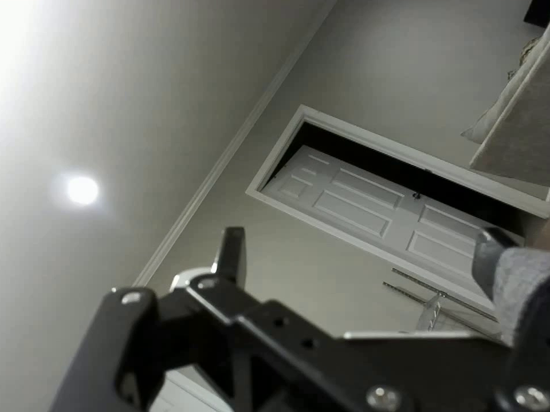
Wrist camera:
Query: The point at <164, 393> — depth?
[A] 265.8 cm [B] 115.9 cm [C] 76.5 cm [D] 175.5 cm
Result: [A] 265.8 cm
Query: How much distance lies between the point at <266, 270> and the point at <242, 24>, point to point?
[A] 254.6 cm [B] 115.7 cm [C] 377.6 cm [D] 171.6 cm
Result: [D] 171.6 cm
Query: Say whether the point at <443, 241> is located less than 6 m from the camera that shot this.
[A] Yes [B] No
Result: [A] Yes
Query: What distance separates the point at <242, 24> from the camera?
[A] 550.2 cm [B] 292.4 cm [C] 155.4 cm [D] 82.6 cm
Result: [B] 292.4 cm
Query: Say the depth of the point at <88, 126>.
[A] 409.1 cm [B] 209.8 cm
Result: [B] 209.8 cm
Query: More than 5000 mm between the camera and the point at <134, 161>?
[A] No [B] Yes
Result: [A] No
